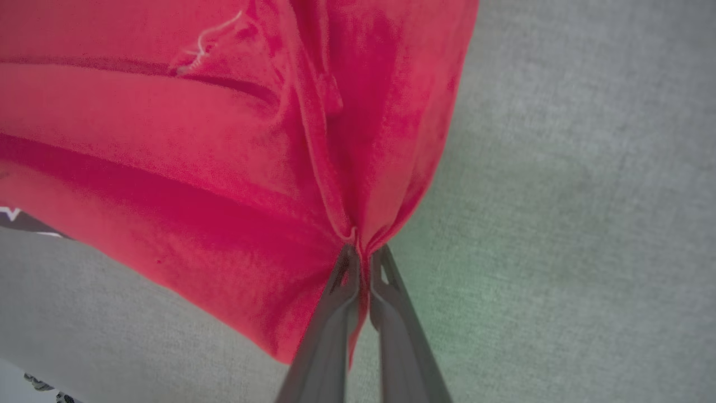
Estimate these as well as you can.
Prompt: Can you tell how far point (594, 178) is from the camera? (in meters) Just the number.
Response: 0.110

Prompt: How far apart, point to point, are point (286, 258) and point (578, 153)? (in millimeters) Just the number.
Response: 131

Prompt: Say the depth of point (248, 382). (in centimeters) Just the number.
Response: 15.8

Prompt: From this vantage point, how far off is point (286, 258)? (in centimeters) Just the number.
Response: 12.5

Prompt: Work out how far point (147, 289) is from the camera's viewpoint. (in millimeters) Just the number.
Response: 156

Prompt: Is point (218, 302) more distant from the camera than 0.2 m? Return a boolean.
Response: False

